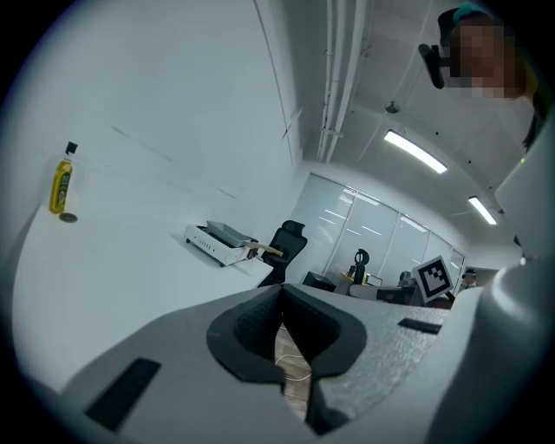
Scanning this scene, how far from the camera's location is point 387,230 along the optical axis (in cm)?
236.8

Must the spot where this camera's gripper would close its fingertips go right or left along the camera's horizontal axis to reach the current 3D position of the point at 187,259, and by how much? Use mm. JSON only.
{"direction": "left", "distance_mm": 338}

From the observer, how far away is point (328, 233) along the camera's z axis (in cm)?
260.0

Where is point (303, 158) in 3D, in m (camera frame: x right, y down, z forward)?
(0.567, -1.485, 2.836)

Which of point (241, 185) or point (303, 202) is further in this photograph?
point (303, 202)

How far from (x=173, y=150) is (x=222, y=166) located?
0.386m

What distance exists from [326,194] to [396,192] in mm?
1716

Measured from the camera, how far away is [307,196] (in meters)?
2.753

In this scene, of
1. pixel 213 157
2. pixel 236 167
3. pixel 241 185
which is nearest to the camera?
pixel 213 157

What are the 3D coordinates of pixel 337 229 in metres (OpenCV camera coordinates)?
(1.224, 0.148, 2.576)

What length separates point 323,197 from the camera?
2693 millimetres

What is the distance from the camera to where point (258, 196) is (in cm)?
160.5

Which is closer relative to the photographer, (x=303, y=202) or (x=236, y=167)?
(x=236, y=167)

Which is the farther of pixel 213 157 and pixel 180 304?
pixel 213 157

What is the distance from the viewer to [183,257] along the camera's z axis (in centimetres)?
40.9

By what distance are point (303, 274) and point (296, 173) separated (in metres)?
2.175

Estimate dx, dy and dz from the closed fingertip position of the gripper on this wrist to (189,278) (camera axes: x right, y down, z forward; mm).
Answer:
(-266, 111, 211)

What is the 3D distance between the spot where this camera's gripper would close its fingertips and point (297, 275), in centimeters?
271.6

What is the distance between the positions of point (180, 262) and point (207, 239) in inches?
6.14

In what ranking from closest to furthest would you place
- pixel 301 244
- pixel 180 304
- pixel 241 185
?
1. pixel 180 304
2. pixel 241 185
3. pixel 301 244

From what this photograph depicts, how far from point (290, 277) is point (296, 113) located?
2898mm

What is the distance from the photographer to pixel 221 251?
49.0 cm

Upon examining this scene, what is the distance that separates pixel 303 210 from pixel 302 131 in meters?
1.533

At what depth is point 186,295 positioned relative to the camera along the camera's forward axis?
0.257m

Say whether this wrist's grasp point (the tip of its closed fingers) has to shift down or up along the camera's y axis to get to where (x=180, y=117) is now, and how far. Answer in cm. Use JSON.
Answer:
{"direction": "up", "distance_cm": 54.3}

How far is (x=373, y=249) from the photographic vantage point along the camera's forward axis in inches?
93.98

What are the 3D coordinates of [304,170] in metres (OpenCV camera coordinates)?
(0.588, -1.166, 2.798)
